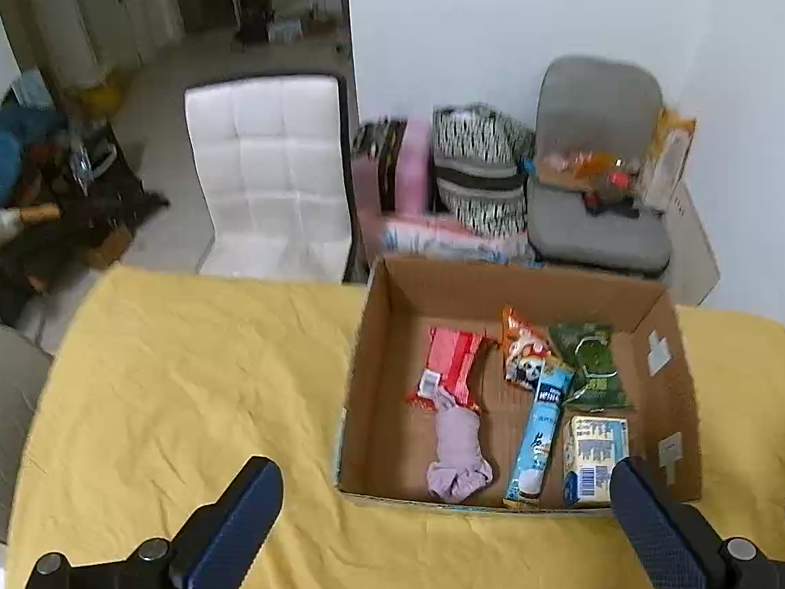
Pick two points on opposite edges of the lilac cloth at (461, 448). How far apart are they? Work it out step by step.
Actual size ≈ 9.3 cm
Endpoints: (457, 502), (465, 407)
Apparent size = √((465 − 457)² + (502 − 407)²) = 95 px
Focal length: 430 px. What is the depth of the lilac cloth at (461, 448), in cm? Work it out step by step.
Distance from the camera = focal length × actual size / apparent size = 430 × 9.3 / 95 = 42.1 cm
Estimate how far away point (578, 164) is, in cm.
109.3
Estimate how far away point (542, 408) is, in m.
0.424
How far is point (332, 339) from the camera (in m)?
0.496
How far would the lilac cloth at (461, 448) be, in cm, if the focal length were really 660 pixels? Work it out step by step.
Distance from the camera = focal length × actual size / apparent size = 660 × 9.3 / 95 = 64.6 cm
